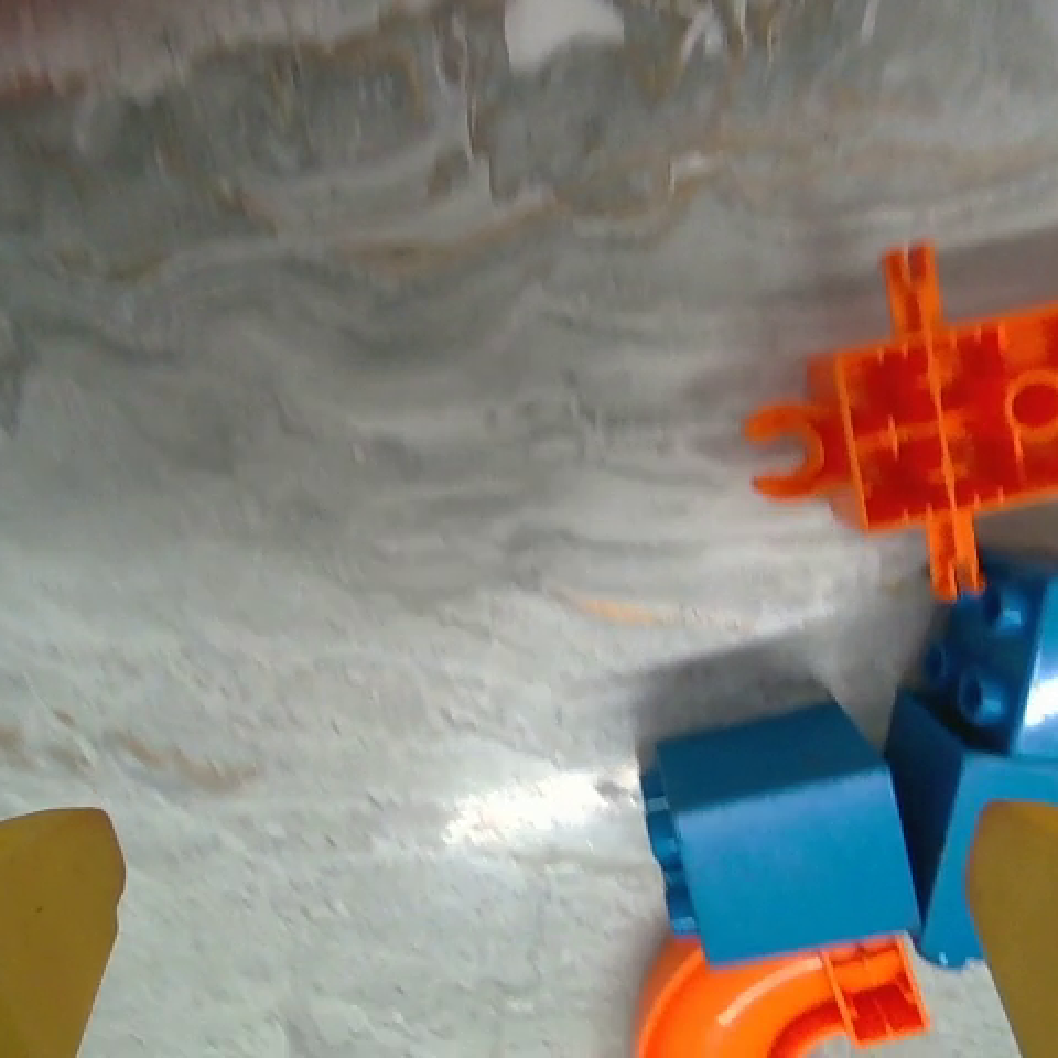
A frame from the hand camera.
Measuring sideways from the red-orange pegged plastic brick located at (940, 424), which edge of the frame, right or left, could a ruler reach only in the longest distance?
left
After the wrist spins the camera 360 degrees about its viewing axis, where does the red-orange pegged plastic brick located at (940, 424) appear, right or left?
right
